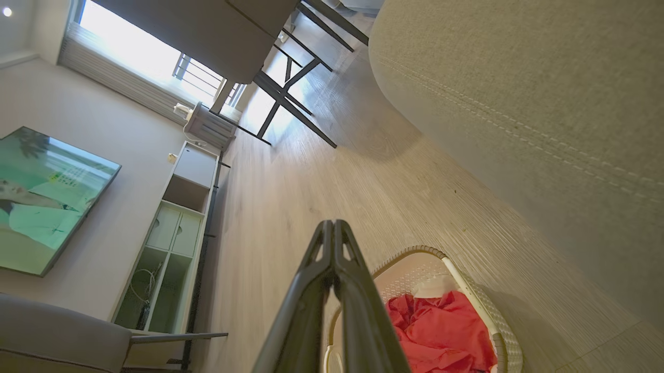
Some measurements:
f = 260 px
From where the picture was taken, the spot at [309, 96] is about 1.62 m away.
The scene depth at the basket at pixel [484, 311] is 0.32 m.
Looking at the spot at [545, 347] and the white cabinet at pixel [176, 233], the camera sits closer to the spot at [545, 347].
